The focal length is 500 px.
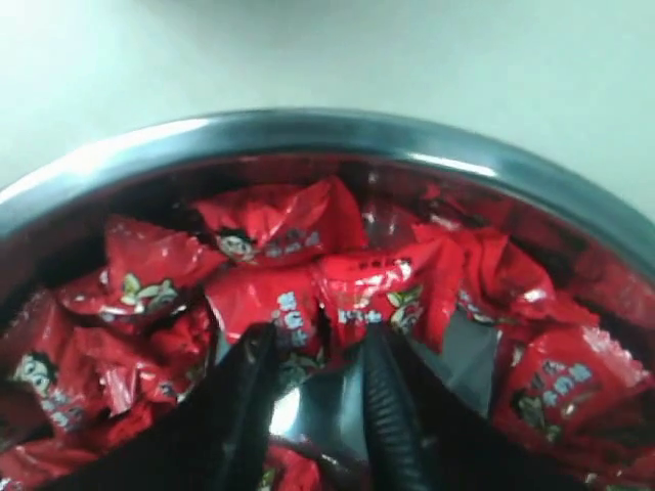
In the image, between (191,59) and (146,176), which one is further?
(191,59)

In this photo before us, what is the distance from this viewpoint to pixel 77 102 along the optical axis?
12.9 centimetres

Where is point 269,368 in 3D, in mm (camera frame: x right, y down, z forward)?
(-11, 29, 102)

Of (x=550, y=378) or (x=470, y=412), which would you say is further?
(x=550, y=378)

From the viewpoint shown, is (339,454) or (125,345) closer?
(125,345)

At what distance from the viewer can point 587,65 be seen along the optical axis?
0.126m

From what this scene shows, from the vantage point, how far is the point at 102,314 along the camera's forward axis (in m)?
0.121

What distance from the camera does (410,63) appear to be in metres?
0.127

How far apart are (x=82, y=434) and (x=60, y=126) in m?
0.079

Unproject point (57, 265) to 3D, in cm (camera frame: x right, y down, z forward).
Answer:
(-6.5, 1.0, 12.3)

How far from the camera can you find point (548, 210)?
96mm

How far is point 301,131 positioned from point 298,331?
5.3 centimetres

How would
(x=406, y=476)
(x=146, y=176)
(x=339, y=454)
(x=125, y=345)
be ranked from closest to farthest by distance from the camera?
(x=406, y=476) → (x=146, y=176) → (x=125, y=345) → (x=339, y=454)

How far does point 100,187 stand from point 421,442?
0.073m

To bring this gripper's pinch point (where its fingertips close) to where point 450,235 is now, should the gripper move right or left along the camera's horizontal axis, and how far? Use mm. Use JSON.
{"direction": "right", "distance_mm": 30}

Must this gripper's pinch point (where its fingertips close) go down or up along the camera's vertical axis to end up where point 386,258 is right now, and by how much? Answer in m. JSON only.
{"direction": "up", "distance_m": 0.024}

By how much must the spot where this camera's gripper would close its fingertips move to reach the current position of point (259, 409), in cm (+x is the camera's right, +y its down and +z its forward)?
(-1.1, 0.1, -2.9)

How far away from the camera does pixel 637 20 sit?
124 millimetres

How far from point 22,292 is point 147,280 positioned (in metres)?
0.033

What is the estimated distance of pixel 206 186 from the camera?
11.2cm

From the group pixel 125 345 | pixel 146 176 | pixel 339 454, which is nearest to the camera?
pixel 146 176

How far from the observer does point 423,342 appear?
12.5 cm

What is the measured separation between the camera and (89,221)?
0.112 metres

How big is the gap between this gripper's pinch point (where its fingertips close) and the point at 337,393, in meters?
0.028

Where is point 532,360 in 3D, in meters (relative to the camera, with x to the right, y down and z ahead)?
(0.050, 0.033, 0.123)
